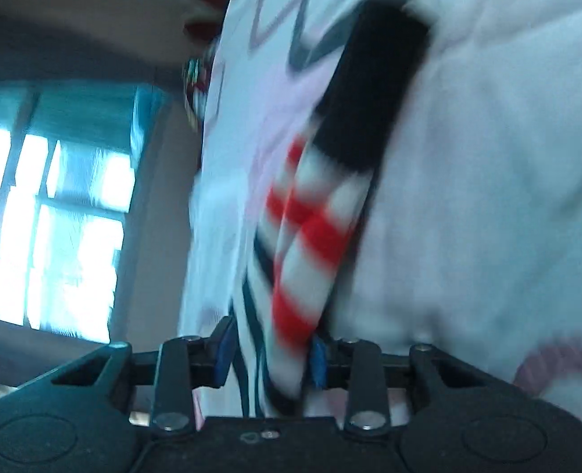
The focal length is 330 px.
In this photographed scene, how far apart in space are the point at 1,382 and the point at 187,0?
255.1 centimetres

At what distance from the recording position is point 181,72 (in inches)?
73.32

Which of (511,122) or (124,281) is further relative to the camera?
(124,281)

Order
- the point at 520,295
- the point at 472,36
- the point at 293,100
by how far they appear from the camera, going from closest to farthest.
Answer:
the point at 520,295 → the point at 472,36 → the point at 293,100

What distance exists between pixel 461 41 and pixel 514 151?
62 mm

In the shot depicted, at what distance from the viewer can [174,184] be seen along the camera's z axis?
1963mm

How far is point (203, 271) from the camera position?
45.2cm

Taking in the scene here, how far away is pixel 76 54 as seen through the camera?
155.5cm

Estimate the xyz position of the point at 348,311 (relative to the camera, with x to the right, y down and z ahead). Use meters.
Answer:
(0.029, 0.038, 0.163)

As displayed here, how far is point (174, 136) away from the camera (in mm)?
1956

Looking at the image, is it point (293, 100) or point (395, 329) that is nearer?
point (395, 329)

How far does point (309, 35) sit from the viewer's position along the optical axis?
27.6 centimetres

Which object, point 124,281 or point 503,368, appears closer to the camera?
point 503,368

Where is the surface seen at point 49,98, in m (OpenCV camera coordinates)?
(-1.625, -0.970, 1.694)

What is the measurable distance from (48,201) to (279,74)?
2.082 meters

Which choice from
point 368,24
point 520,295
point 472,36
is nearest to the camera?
point 520,295

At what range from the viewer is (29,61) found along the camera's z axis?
1.400 m

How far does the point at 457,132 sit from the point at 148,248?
2.028 m

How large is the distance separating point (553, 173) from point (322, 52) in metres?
0.218

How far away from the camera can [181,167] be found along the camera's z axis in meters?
1.974

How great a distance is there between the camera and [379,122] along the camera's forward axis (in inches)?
6.08

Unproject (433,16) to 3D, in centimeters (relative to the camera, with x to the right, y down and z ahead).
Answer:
(7.4, -11.2, 13.2)

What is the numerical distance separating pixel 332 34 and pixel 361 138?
0.140 meters
